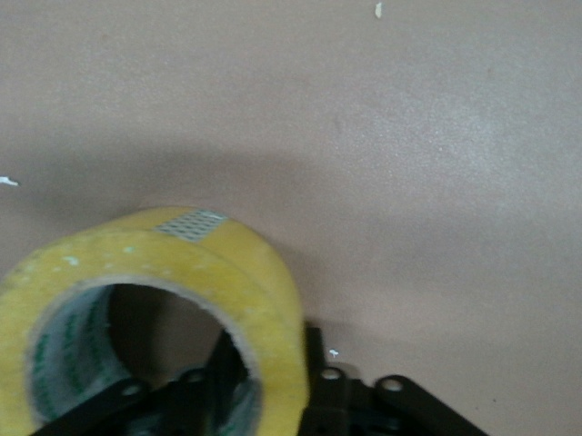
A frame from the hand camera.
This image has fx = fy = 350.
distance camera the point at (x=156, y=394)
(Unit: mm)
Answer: 114
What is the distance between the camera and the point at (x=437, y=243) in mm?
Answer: 148
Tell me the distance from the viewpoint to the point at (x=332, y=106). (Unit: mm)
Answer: 139
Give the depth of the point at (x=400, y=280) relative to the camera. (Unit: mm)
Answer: 151
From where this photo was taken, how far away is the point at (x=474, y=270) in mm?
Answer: 150
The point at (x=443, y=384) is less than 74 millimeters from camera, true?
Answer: no
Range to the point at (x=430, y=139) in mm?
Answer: 140
